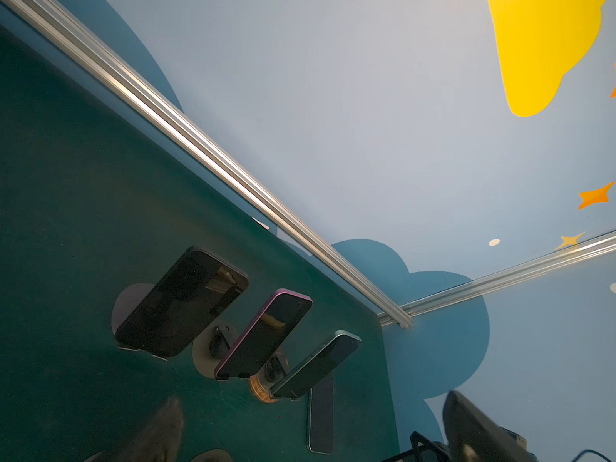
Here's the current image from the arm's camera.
> Depth reading at the spot at pixel x=303, y=251?
around 66.6cm
> Find the distance between the spot at pixel x=341, y=18 and the camera.
around 36.0cm
> How far away from the viewer does the spot at pixel x=610, y=288 sit?
around 59.5cm
> For this photo, is the spot at pixel x=430, y=87 or the spot at pixel x=499, y=355 closer to the camera?
the spot at pixel x=430, y=87
> Find the distance between the spot at pixel x=80, y=78 and the camera.
around 40.4cm
> I need the actual distance from the spot at pixel x=303, y=251 to the spot at pixel x=499, y=355, not the on-screen one.
around 58.4cm
> Give the depth of the spot at pixel x=463, y=187 relative to the camera.
around 53.8cm
